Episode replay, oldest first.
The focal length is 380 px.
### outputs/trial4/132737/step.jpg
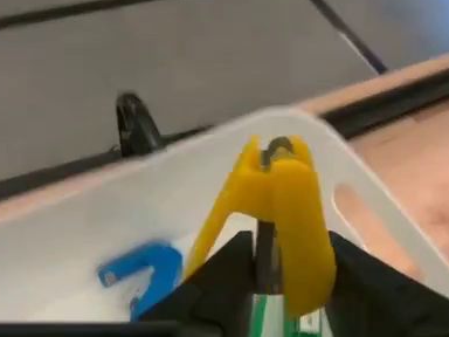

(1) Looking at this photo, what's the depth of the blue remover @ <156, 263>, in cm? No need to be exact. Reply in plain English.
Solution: Roughly 19 cm.
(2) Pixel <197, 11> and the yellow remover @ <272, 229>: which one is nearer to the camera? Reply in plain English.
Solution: The yellow remover @ <272, 229> is in front.
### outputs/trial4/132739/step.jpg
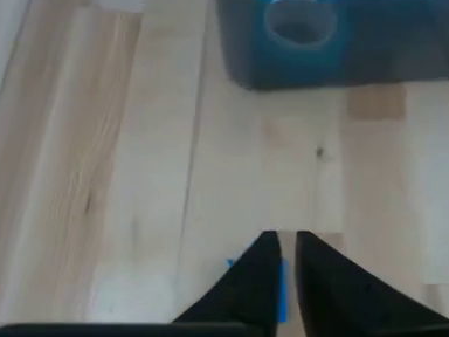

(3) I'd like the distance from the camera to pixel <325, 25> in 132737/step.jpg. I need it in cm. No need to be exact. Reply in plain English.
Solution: I'd estimate 179 cm.
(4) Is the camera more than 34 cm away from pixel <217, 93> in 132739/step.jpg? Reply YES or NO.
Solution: NO
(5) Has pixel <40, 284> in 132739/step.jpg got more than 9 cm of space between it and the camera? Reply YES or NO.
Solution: YES
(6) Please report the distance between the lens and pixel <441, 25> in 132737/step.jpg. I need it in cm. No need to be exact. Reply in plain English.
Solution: I'd say 190 cm.
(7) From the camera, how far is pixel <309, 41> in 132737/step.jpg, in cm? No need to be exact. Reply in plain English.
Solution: Maybe 171 cm.
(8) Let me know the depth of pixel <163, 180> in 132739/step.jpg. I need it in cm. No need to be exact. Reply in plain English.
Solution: That's 22 cm.
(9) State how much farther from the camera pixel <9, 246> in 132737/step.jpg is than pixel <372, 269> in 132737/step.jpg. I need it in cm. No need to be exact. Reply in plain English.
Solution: Depth difference is 6 cm.
